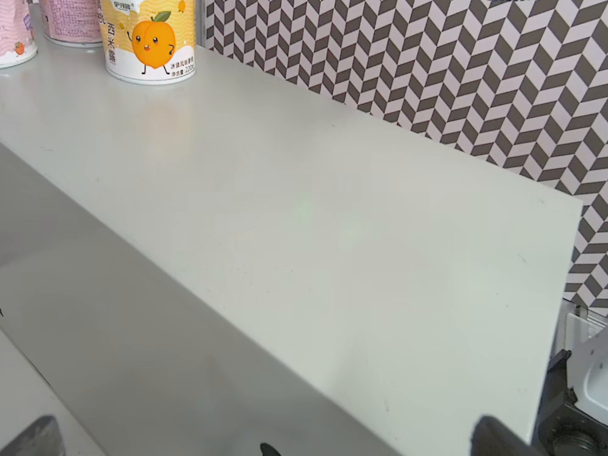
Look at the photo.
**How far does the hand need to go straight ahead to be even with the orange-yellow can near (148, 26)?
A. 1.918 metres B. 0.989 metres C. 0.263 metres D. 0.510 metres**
C

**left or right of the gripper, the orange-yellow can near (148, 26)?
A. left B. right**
A

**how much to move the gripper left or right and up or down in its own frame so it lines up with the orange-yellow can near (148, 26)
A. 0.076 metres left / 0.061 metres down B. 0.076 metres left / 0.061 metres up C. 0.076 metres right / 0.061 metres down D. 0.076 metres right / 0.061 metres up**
B

